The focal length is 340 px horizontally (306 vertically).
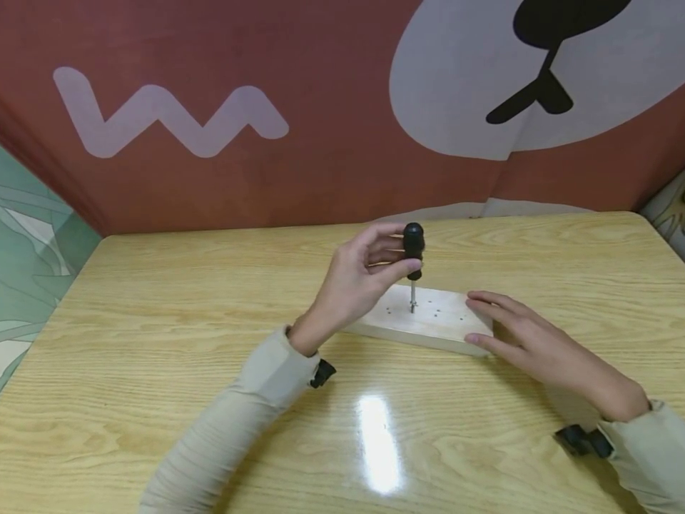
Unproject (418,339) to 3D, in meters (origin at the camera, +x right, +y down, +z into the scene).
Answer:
(0.101, 0.123, 0.466)

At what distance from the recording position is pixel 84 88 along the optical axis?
0.377 meters

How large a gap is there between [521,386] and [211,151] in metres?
0.525

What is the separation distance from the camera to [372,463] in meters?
0.379

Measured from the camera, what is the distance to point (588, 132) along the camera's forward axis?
1.509 ft

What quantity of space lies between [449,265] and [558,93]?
0.916 ft

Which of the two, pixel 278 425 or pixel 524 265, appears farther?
pixel 524 265

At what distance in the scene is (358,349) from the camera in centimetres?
46.8

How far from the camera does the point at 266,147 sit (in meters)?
0.461

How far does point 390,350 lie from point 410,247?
19.9 centimetres

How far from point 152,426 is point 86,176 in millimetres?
441

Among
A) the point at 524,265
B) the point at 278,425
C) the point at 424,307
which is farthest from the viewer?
the point at 524,265

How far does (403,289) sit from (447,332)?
8.4cm

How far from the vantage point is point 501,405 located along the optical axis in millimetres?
416

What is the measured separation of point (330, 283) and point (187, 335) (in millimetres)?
301

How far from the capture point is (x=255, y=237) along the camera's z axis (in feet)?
2.090

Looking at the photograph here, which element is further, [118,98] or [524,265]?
[524,265]

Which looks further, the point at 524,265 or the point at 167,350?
the point at 524,265

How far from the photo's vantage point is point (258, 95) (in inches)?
15.33

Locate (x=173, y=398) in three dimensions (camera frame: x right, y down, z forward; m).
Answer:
(-0.229, 0.213, 0.437)

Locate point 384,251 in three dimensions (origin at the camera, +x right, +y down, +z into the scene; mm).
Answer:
(45, -6, 370)

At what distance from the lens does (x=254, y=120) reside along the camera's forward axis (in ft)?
1.364

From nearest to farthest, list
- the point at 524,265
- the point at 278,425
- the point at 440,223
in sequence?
the point at 278,425 → the point at 524,265 → the point at 440,223
